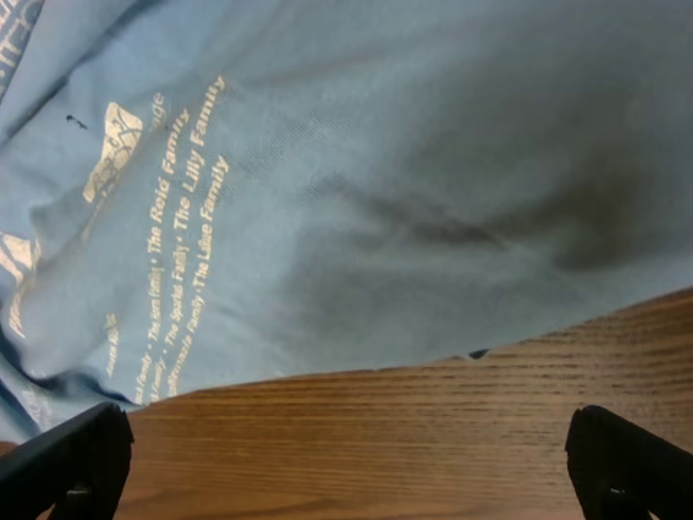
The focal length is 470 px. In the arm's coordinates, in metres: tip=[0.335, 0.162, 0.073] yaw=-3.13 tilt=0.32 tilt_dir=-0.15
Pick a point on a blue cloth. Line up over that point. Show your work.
Blue cloth: pixel (231, 192)
Spot straight below the gripper: (409, 298)
Offset right in the picture ≈ -0.059 m
Offset up in the picture ≈ 0.032 m
Picture right, in the arm's axes = (cos(yaw), sin(yaw)) = (cos(-3.13), sin(-3.13)) = (-1.000, -0.012)
Picture up, in the arm's axes = (-sin(yaw), cos(yaw)) = (0.012, -1.000)
Move = offset right × picture right + offset up × picture up = -0.059 × (-1.000, -0.012) + 0.032 × (0.012, -1.000) = (0.059, -0.031) m
New position = tip + move = (0.335, 0.162) + (0.059, -0.031) = (0.394, 0.131) m
Length of the move = √(0.059² + (-0.031)²) = 0.067 m
Lined up before moving (within 0.02 m)? 0.067 ≥ 0.02, so no
